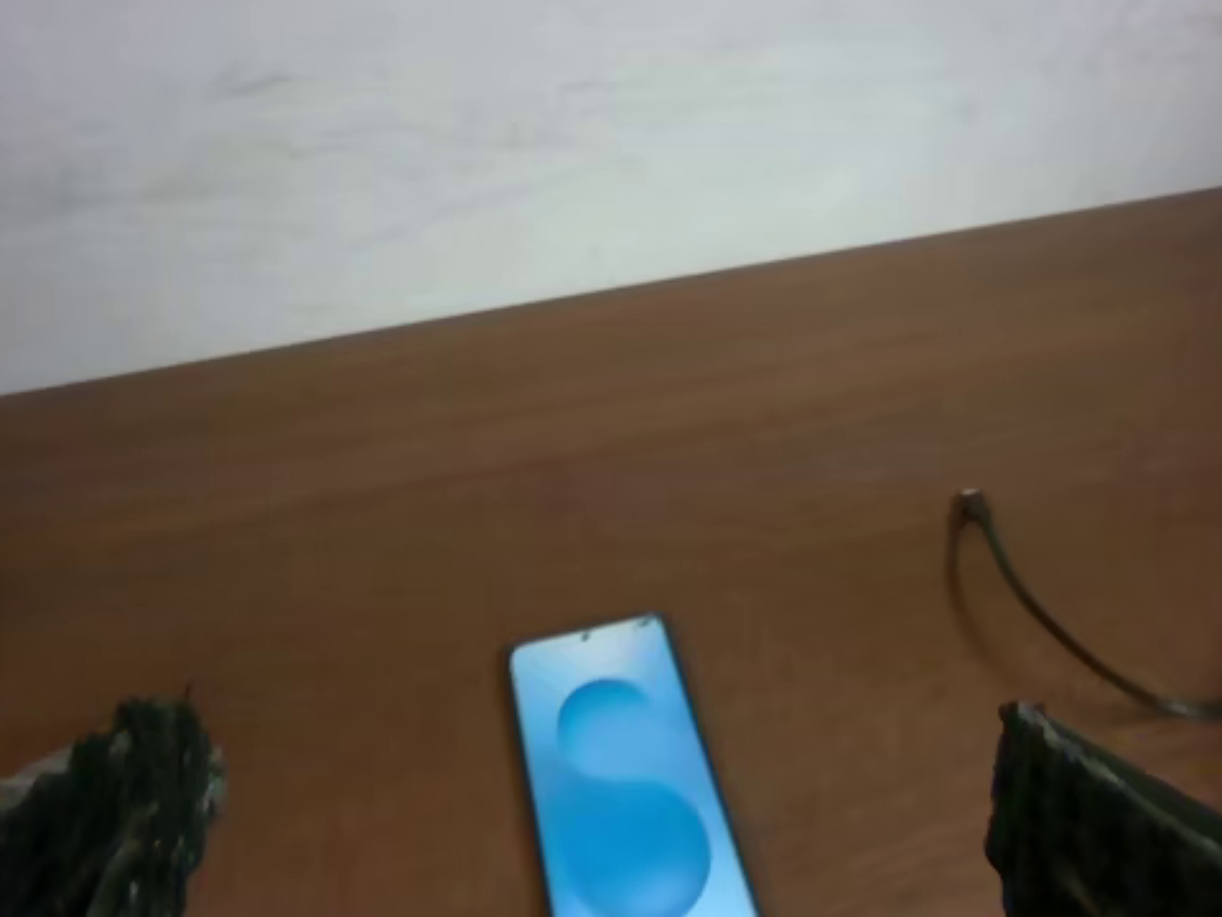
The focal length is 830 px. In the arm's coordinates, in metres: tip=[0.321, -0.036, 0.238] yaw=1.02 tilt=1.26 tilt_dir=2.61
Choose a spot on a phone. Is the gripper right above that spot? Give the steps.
Phone: pixel (642, 862)
Where the gripper would land: below the picture
Error right in the picture ≈ -0.004 m
Error up in the picture ≈ 0.077 m
Picture right, in the arm's axes = (cos(yaw), sin(yaw)) = (cos(1.02), sin(1.02)) = (0.523, 0.852)
Picture up, in the arm's axes = (-sin(yaw), cos(yaw)) = (-0.852, 0.523)
Move = error right · picture right + error up · picture up = -0.004 · (0.523, 0.852) + 0.077 · (-0.852, 0.523) = (-0.068, 0.037) m
Target = tip + move = (0.321, -0.036) + (-0.068, 0.037) = (0.253, 0.001) m
Distance to move = √((-0.068)² + 0.037²) = 0.077 m
Lined up (within 0.02 m)? 0.077 ≥ 0.02, so no
